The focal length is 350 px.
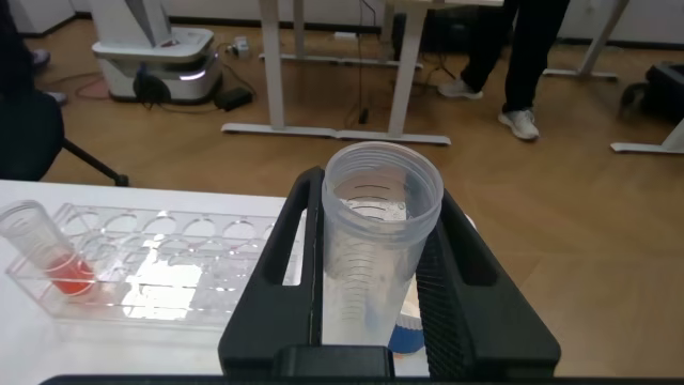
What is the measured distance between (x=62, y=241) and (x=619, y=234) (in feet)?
5.759

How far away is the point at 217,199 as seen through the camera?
1.464ft

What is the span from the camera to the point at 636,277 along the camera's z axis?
124.1 cm

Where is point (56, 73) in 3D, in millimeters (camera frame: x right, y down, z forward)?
(-1799, -780, 2184)

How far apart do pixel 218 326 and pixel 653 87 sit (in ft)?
8.916

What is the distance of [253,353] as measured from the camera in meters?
0.070

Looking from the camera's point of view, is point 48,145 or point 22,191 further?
point 48,145

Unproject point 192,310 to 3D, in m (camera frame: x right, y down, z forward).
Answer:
(-0.141, 0.110, 0.332)

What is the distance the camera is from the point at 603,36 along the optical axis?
226.7 cm

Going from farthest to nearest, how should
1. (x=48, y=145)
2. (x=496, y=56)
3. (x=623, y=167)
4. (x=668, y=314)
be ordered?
(x=496, y=56) > (x=623, y=167) > (x=668, y=314) > (x=48, y=145)

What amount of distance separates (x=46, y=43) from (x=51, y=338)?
315.8 centimetres

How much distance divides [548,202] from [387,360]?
1.694 meters

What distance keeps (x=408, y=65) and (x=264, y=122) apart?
2.682 feet

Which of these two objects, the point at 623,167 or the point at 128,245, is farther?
the point at 623,167

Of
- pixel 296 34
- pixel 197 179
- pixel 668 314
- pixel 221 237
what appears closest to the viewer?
pixel 221 237

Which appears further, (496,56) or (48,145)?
(496,56)

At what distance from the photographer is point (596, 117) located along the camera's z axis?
80.89 inches

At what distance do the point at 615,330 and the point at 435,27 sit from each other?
89.48 inches

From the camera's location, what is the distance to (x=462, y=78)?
2156mm

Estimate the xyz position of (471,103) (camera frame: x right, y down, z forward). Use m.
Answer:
(0.809, -0.564, 2.106)

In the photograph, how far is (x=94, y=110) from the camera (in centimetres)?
189.3

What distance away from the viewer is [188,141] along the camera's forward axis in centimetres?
171.7

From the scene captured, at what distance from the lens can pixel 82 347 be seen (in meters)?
0.306
